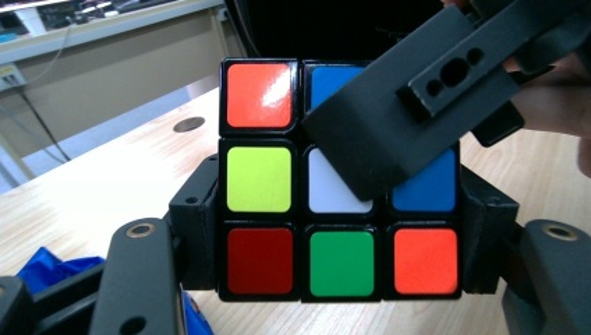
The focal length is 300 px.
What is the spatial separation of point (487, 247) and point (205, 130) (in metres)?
0.412

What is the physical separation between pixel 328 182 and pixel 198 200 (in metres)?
0.032

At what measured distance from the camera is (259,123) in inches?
2.94

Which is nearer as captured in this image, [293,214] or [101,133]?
[293,214]

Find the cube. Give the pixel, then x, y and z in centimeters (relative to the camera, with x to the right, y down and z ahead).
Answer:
(266, 176), at (-0.7, 0.2, 7.6)

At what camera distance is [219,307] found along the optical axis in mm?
206

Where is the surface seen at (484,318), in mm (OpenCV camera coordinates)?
(110, 88, 174)

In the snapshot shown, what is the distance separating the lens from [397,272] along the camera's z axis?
2.89 inches

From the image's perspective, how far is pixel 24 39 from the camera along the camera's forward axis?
117.2 cm

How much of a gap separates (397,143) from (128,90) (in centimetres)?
168.9

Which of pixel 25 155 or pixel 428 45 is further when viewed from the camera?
pixel 25 155

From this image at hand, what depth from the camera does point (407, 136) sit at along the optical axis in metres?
0.069

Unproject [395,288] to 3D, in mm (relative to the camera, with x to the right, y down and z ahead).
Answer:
(25, 30, 74)

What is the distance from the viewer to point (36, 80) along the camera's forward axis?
121.0 cm

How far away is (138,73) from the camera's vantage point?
1.498 meters

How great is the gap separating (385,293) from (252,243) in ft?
0.115

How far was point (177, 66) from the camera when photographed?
1.647 meters

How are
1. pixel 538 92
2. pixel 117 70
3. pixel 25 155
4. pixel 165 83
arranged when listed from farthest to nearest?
pixel 165 83 > pixel 117 70 > pixel 25 155 > pixel 538 92
